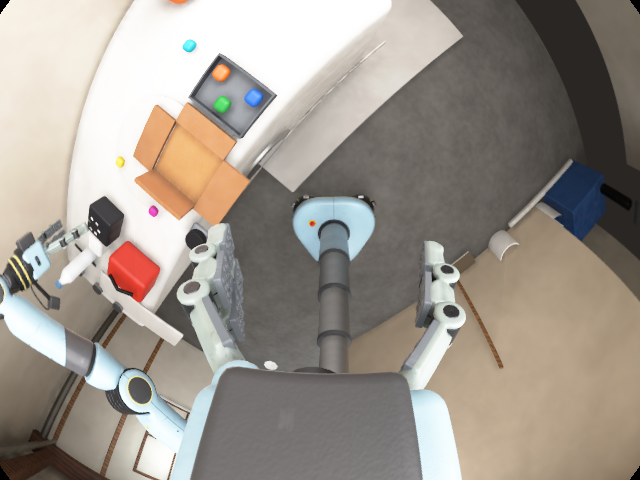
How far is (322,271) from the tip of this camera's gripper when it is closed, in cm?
92.5

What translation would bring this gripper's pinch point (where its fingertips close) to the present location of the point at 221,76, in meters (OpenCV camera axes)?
(-0.232, -0.386, 0.275)

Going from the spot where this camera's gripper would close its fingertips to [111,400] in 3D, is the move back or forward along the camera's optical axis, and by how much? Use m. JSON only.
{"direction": "forward", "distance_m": 0.099}

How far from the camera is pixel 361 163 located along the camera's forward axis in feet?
4.806

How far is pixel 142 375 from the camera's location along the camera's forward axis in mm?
313

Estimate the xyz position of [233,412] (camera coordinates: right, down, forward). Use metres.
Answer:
(-0.013, 0.025, 0.026)

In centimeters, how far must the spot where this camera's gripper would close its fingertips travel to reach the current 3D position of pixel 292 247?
169.1

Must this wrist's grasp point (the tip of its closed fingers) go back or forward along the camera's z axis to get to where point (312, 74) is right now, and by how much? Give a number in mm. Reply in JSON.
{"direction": "forward", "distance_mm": 320}

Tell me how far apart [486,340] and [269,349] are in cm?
230.4

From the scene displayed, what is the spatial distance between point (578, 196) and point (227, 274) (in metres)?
2.332

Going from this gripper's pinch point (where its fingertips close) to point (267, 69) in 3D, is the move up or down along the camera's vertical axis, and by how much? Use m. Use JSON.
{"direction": "up", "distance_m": 0.404}

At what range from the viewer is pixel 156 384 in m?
1.995

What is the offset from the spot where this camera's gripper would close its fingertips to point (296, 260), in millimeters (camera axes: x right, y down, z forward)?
(-193, 156, 1738)

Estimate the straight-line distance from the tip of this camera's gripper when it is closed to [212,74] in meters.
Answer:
0.546

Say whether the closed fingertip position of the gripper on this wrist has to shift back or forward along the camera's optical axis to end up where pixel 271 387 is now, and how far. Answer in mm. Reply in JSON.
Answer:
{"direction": "back", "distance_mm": 115}

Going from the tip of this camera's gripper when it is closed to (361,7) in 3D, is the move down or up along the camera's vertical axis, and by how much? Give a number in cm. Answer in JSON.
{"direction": "up", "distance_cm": 54.0}

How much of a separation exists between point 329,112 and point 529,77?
1622 millimetres

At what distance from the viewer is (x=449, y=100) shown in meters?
1.189

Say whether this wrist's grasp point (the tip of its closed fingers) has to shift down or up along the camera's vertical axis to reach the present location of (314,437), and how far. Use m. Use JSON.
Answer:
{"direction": "down", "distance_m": 0.018}

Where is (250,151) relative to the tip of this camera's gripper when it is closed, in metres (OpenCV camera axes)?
(-0.200, -0.256, 0.466)
